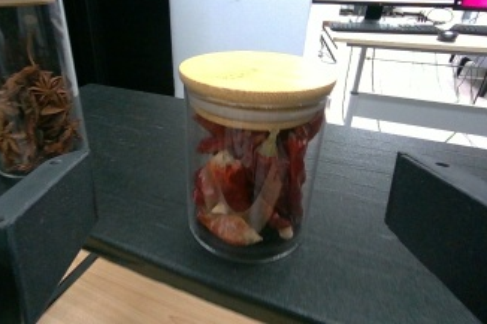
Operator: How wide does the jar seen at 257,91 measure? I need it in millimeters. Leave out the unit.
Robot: 59
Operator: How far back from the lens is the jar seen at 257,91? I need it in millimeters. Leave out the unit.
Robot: 120
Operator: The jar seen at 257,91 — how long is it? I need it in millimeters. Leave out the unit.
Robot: 102
